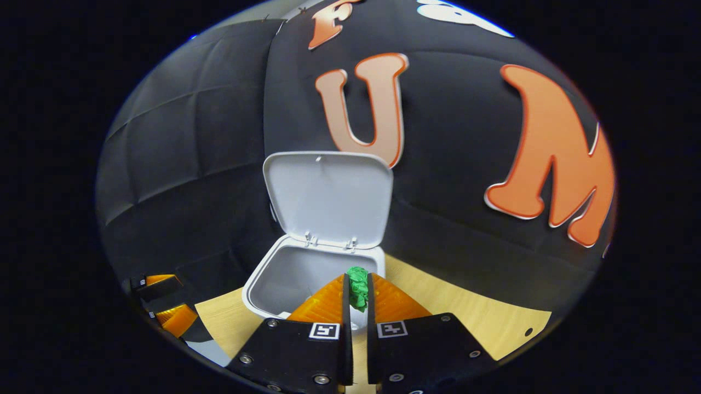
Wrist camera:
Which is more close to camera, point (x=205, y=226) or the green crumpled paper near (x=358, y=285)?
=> The green crumpled paper near (x=358, y=285).
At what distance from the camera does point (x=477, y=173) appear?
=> 303 millimetres.
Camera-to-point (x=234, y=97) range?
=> 541 millimetres.
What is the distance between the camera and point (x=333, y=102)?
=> 419 millimetres.
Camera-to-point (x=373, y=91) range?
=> 354 millimetres.
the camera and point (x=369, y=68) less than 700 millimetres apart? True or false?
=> True.
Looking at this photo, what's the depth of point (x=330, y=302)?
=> 94 millimetres.
